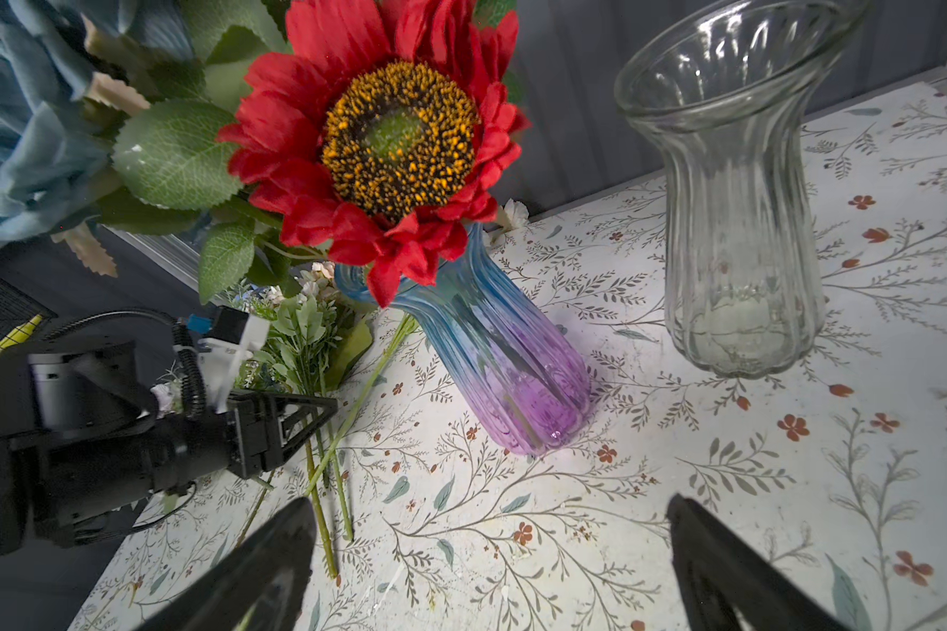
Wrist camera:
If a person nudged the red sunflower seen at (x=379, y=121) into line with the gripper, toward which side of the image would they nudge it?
right
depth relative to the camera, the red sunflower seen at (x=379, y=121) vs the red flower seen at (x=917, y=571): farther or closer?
closer
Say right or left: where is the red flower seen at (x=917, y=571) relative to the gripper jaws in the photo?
right
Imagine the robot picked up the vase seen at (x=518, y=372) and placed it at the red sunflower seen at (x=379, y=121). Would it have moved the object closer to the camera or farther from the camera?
closer
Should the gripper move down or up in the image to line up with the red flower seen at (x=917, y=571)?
down
